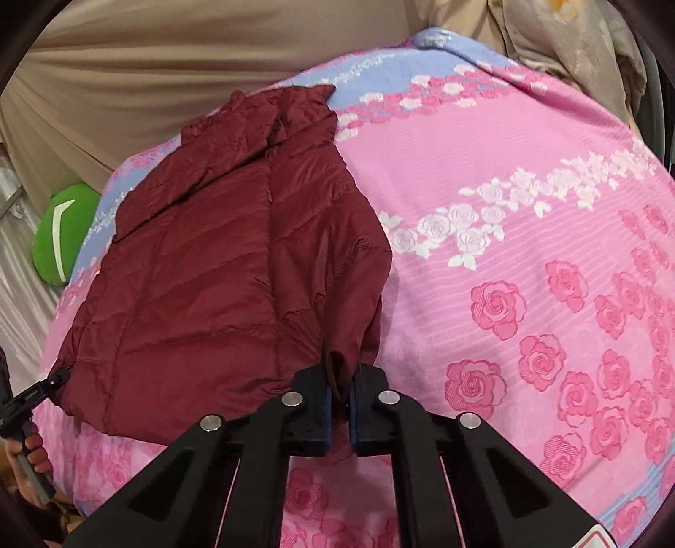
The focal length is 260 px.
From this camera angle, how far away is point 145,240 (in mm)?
328

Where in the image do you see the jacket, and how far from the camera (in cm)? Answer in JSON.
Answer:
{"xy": [220, 274], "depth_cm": 22.2}

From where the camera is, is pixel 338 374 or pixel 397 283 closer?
pixel 338 374

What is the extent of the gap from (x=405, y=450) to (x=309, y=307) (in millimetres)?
128

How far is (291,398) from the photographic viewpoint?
7.7cm

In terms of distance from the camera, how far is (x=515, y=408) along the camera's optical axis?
0.110 metres

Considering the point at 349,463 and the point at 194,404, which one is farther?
the point at 194,404

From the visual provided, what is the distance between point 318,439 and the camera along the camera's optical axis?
6.5 centimetres

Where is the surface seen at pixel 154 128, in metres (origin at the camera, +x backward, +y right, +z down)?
(-0.484, -0.511, -0.419)

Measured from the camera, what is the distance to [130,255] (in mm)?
322

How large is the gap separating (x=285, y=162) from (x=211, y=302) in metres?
0.191

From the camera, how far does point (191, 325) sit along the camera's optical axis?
198 mm

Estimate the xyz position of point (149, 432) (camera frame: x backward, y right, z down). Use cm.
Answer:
(-15.2, -16.8, 13.3)

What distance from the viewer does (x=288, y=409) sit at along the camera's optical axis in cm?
7.2

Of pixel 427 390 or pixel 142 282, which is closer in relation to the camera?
pixel 427 390

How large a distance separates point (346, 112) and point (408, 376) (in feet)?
1.240

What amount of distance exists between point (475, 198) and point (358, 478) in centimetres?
22.8

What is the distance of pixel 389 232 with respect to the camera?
0.206 metres
